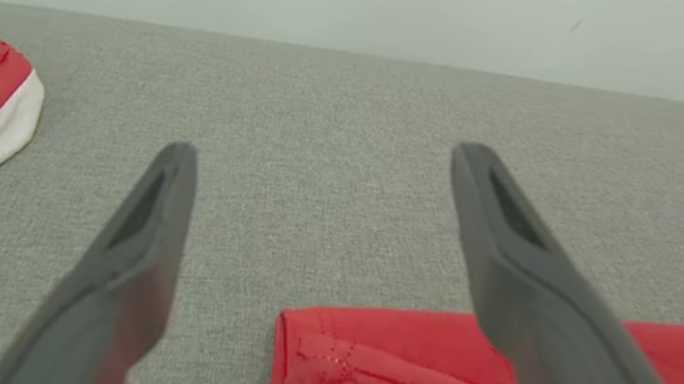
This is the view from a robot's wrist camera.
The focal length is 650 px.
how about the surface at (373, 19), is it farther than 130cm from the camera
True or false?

false

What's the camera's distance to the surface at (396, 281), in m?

roughly 0.275m

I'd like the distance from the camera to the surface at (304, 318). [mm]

roughly 235mm

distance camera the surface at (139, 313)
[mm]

roughly 80mm

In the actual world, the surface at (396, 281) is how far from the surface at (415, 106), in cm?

roughly 15.6cm

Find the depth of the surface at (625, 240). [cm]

roughly 32.6cm

